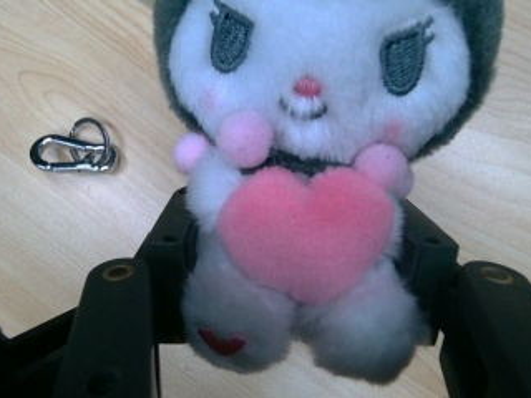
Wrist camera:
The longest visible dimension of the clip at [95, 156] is 0.044 m.
